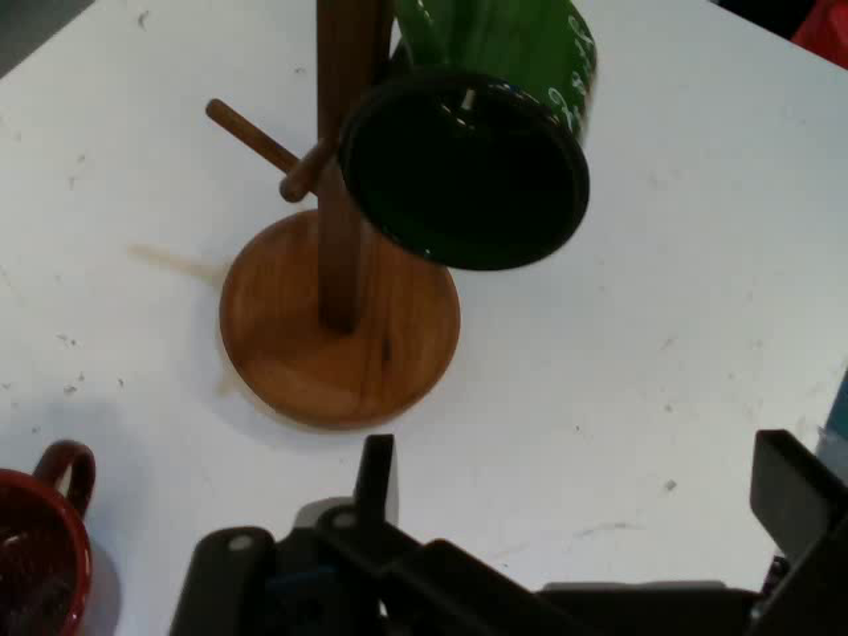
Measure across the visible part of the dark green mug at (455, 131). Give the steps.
Physical span ≈ 8.2 cm
Opposite edges: (346, 125), (580, 138)
Span in the image = √((580 − 346)² + (138 − 125)²) = 234 px
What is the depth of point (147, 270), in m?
0.51
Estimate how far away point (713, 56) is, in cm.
65.1
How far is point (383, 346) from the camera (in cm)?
49.6
